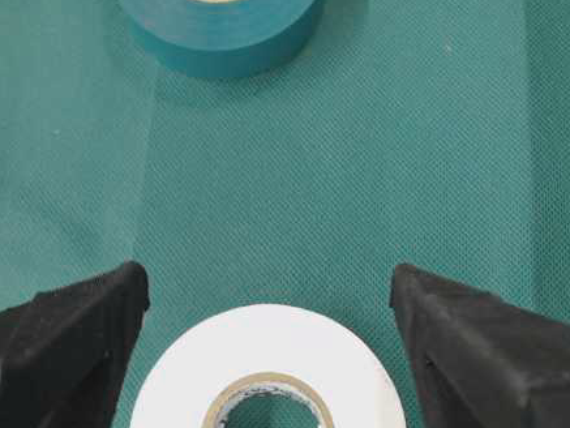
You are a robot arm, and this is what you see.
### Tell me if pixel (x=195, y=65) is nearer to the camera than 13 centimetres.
No.

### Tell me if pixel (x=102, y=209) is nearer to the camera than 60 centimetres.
Yes.

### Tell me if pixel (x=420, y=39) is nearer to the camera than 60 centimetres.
Yes.

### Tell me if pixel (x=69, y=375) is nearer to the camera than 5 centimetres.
No.

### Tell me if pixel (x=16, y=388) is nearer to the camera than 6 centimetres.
No.

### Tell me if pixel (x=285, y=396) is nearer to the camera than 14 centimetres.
No.

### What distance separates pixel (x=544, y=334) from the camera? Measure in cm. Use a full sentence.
The scene depth at pixel (x=544, y=334) is 10.7 centimetres.

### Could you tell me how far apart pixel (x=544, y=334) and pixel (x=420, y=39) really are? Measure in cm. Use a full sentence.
A string stretched from pixel (x=544, y=334) to pixel (x=420, y=39) would measure 19.6 centimetres.

